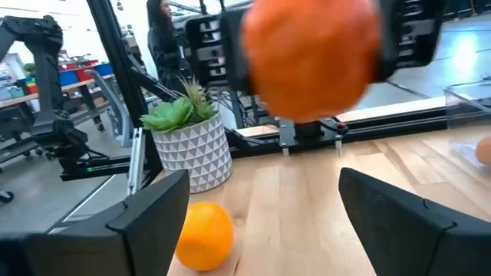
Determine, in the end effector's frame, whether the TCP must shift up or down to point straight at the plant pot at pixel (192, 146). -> You'd move down.
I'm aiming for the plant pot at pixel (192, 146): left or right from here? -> Left for the plant pot at pixel (192, 146).
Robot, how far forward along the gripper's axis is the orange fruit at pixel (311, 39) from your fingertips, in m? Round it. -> The orange fruit at pixel (311, 39): 0.03m.
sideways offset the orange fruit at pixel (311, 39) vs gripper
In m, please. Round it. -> Roughly 0.02m to the right.
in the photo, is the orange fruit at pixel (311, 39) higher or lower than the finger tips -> The orange fruit at pixel (311, 39) is higher in the photo.
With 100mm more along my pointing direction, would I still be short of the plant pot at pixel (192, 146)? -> Yep.
